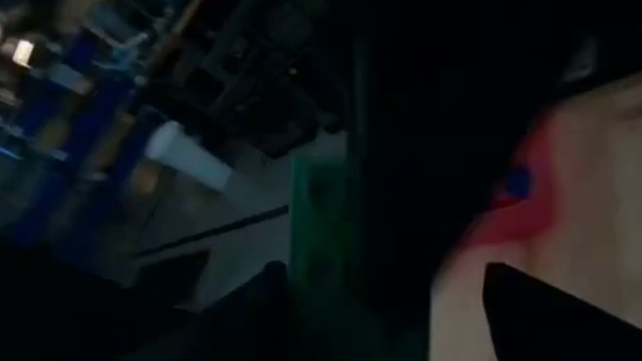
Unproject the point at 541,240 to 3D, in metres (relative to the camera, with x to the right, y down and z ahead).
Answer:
(0.222, 0.060, 0.422)

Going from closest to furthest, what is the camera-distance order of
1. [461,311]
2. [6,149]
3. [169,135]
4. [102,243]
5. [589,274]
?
[589,274] < [461,311] < [169,135] < [6,149] < [102,243]

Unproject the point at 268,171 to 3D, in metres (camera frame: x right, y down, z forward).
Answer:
(-0.378, -0.060, 3.285)

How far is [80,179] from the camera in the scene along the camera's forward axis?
4163mm

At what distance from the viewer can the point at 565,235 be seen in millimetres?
405

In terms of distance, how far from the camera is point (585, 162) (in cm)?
43.1

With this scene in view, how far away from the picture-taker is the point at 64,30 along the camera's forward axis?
12.964ft

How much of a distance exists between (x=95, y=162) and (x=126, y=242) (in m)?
0.81

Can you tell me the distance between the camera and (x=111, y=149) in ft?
13.87

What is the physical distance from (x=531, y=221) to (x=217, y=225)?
323.5 cm

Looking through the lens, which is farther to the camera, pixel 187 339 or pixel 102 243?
pixel 102 243

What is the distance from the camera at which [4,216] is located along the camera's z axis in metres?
3.92

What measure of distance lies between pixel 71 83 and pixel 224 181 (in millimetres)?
1618

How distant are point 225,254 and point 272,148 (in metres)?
0.83

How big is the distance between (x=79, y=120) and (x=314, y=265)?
455.6 cm

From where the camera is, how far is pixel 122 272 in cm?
431.4

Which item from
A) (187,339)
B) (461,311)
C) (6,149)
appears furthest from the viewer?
(6,149)

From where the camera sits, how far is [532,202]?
1.314 feet

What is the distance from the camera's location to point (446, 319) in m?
0.46

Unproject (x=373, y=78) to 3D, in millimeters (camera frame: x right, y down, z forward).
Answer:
(9, -18, 79)

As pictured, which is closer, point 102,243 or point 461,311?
point 461,311

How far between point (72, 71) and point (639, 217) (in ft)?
14.70
